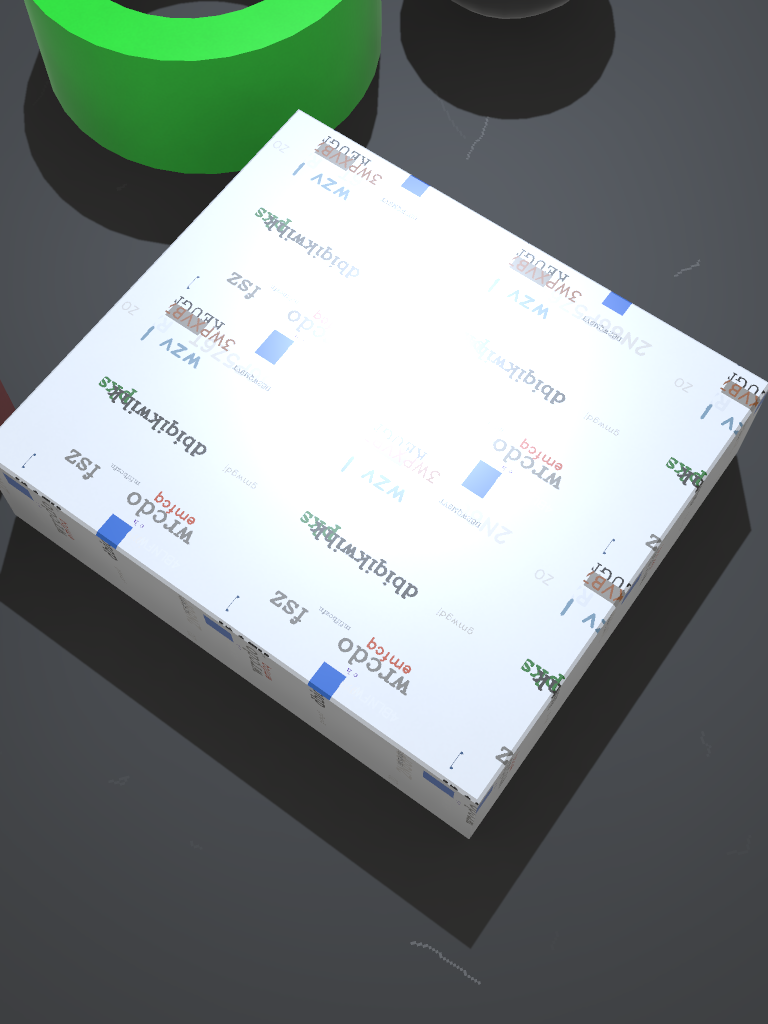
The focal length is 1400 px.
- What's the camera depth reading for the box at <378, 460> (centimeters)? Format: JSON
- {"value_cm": 33.5}
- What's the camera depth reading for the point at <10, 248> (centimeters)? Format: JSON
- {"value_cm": 40.7}
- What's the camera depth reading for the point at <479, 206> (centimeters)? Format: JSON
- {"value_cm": 41.3}
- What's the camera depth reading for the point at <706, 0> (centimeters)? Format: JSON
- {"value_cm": 44.5}
